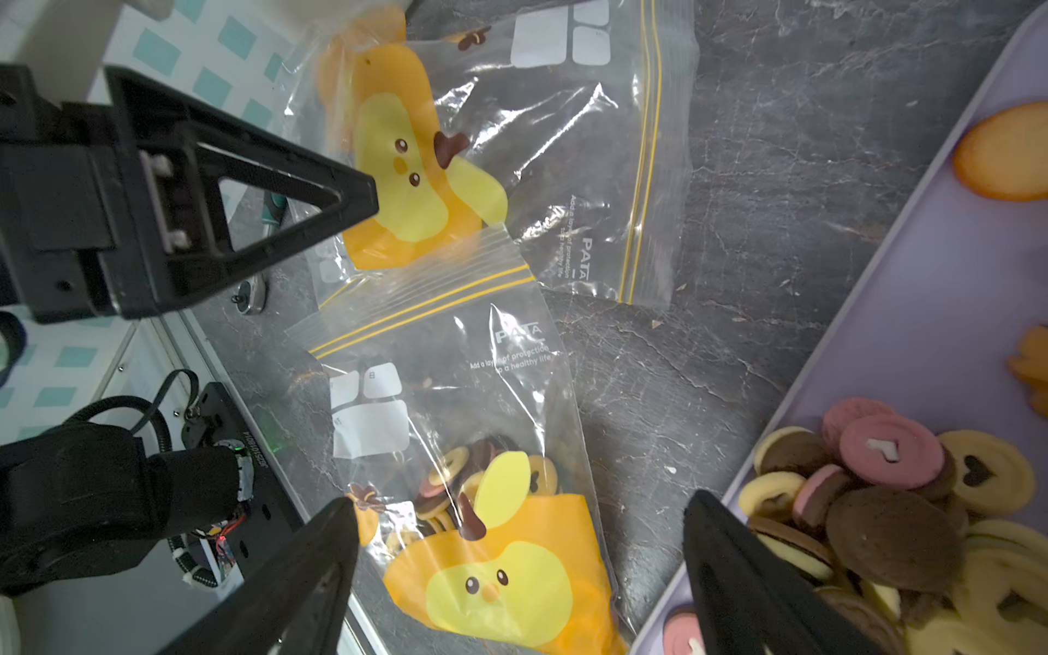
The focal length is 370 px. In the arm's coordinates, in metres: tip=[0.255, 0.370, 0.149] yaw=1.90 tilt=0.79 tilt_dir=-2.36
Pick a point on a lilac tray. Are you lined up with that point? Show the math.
Lilac tray: pixel (944, 303)
Going straight down, the gripper lands at: (611, 461)
Error right in the picture ≈ 0.152 m
Error up in the picture ≈ 0.072 m
Picture right, in the arm's axes = (cos(yaw), sin(yaw)) = (cos(1.90), sin(1.90)) = (-0.323, 0.946)
Picture up, in the arm's axes = (-sin(yaw), cos(yaw)) = (-0.946, -0.323)
Move = error right × picture right + error up × picture up = 0.152 × (-0.323, 0.946) + 0.072 × (-0.946, -0.323) = (-0.117, 0.121) m
Target = tip + move = (0.255, 0.370) + (-0.117, 0.121) = (0.138, 0.491) m
Distance to move = √((-0.117)² + 0.121²) = 0.168 m
Lined up (within 0.02 m)? 0.168 ≥ 0.02, so no
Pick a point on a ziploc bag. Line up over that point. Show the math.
Ziploc bag: pixel (453, 537)
Going straight down, the gripper lands at: (611, 461)
Error right in the picture ≈ -0.070 m
Error up in the picture ≈ -0.031 m
Picture right, in the arm's axes = (cos(yaw), sin(yaw)) = (cos(1.90), sin(1.90)) = (-0.323, 0.946)
Picture up, in the arm's axes = (-sin(yaw), cos(yaw)) = (-0.946, -0.323)
Move = error right × picture right + error up × picture up = -0.070 × (-0.323, 0.946) + (-0.031) × (-0.946, -0.323) = (0.052, -0.056) m
Target = tip + move = (0.255, 0.370) + (0.052, -0.056) = (0.307, 0.314) m
Distance to move = √(0.052² + (-0.056)²) = 0.076 m
Lined up before moving (within 0.02 m)? 0.076 ≥ 0.02, so no
